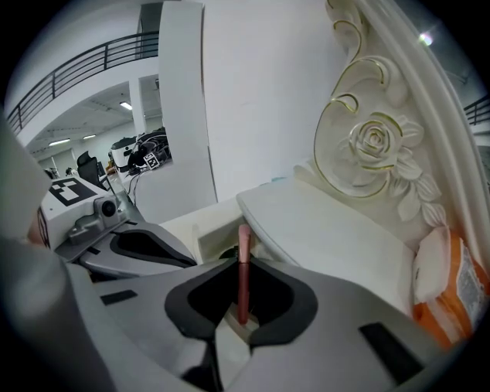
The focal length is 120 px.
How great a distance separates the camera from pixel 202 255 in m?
0.110

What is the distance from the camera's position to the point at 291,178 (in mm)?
214

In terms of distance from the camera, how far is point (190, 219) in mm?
262

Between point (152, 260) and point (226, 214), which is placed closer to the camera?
point (152, 260)

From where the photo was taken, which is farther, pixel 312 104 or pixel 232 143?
pixel 232 143

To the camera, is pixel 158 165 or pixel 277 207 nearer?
pixel 277 207

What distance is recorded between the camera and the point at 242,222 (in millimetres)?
165

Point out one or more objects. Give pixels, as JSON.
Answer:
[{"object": "slim pink stick", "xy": [243, 246]}]

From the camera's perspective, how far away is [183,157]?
2.269ft

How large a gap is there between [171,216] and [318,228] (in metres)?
0.955

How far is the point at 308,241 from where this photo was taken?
0.330 ft

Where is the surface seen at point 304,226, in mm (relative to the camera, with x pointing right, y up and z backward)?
(65, -33, -116)

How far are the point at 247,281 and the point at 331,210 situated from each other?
0.136m

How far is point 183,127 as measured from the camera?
607 mm

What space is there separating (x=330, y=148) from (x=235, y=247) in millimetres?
202

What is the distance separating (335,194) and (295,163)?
0.114 m

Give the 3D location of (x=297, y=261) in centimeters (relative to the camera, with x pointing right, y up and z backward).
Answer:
(4.4, -5.4, -8.4)

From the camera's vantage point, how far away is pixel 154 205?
0.708 meters
